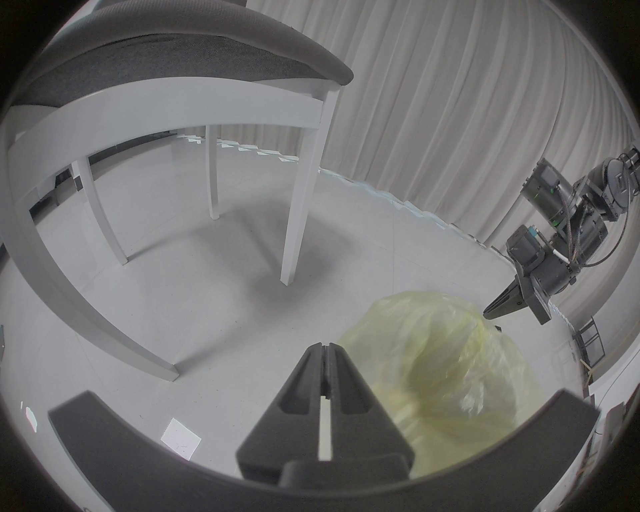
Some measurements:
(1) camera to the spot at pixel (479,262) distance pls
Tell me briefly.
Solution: Along the camera's viewing axis, the spot at pixel (479,262) is 89.3cm out.
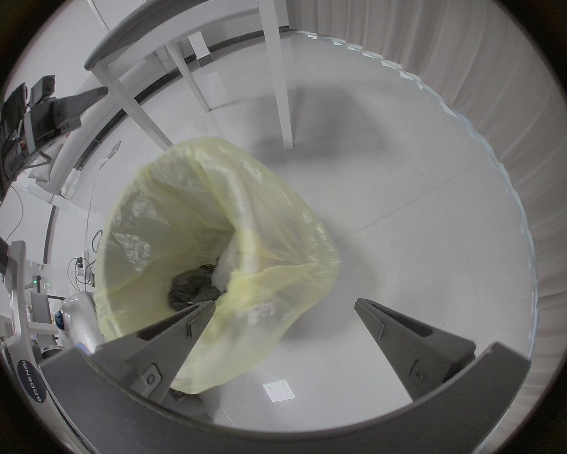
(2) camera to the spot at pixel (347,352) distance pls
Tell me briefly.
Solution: Along the camera's viewing axis, the spot at pixel (347,352) is 25.6cm out.
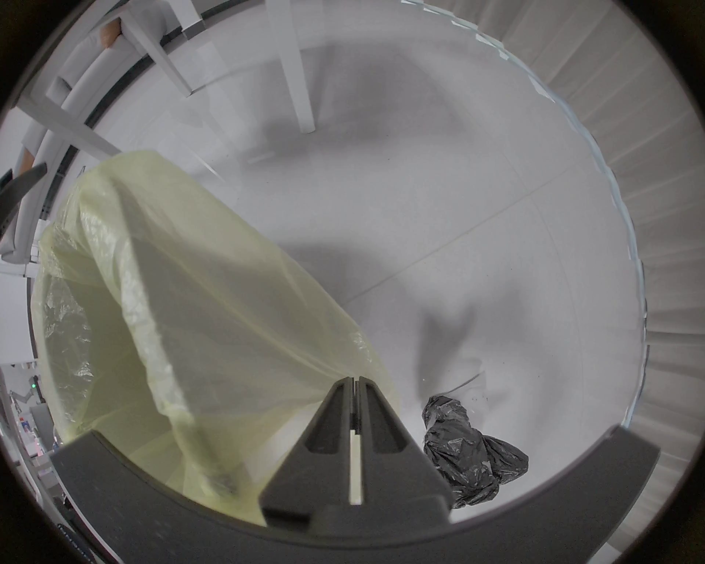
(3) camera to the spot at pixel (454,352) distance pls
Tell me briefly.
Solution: Along the camera's viewing axis, the spot at pixel (454,352) is 26.2cm out.
